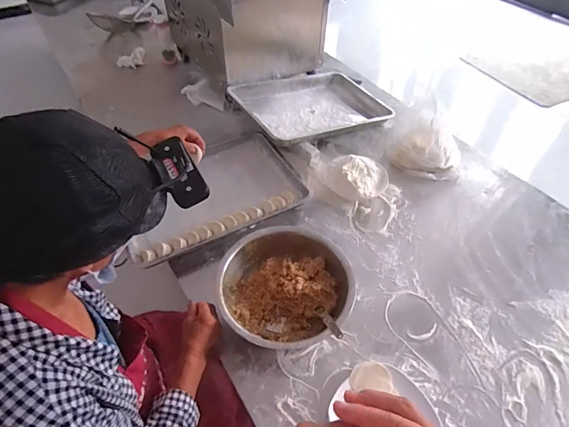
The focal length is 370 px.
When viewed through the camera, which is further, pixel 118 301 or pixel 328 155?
pixel 118 301

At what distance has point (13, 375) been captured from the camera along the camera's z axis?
0.386m

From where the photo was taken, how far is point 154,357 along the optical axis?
2.403 feet

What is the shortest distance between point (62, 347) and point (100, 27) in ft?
4.958

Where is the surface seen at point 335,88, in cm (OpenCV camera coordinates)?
(19.3, -47.5, 140.8)

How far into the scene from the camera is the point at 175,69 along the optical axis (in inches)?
58.01

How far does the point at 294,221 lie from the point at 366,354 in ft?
1.246

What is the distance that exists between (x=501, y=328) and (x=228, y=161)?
81.5cm

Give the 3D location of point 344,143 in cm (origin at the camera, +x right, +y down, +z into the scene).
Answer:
(19.2, -22.4, 118.6)

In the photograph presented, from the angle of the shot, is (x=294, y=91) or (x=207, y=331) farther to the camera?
(x=294, y=91)

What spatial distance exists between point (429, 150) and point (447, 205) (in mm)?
161

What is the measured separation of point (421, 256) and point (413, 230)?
0.081 metres

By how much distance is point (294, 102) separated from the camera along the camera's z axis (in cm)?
127.7

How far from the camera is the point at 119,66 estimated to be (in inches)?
57.26

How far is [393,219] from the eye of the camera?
0.992 m

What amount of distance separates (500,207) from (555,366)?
428 mm

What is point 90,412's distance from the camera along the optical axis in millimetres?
433

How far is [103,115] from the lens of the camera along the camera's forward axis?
1241 mm

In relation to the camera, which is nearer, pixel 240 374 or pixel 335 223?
pixel 240 374

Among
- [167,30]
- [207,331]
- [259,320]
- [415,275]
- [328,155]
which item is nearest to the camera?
[207,331]

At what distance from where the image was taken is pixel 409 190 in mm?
1067

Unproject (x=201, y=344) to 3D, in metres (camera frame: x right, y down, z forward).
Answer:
(-0.155, 0.244, 0.690)

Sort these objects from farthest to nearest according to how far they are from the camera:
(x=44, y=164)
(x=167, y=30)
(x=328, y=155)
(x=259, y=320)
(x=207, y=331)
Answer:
1. (x=167, y=30)
2. (x=328, y=155)
3. (x=259, y=320)
4. (x=207, y=331)
5. (x=44, y=164)
